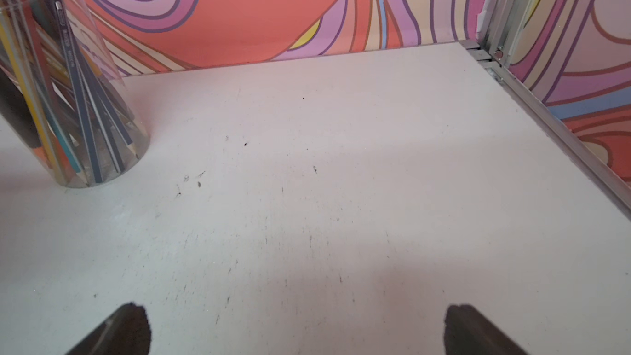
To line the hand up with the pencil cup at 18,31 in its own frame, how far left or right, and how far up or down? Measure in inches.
7.0in to the left, 2.5in up.
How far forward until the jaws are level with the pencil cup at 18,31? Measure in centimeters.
13.8cm.
